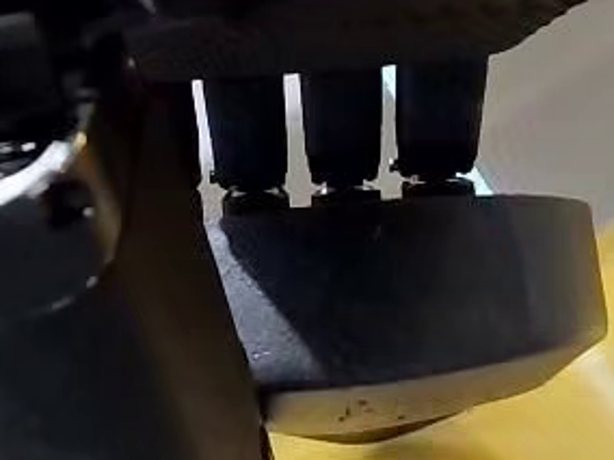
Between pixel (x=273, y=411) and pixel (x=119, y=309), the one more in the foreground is pixel (x=119, y=309).
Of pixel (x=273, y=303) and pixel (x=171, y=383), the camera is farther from pixel (x=273, y=303).
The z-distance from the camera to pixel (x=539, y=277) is 4.6in.
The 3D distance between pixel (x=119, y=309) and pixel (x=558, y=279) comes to 3.4in.
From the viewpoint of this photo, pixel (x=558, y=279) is 4.7in away.
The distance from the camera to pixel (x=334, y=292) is 4.4in.
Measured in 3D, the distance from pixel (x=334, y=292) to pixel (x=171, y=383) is 1.9in.
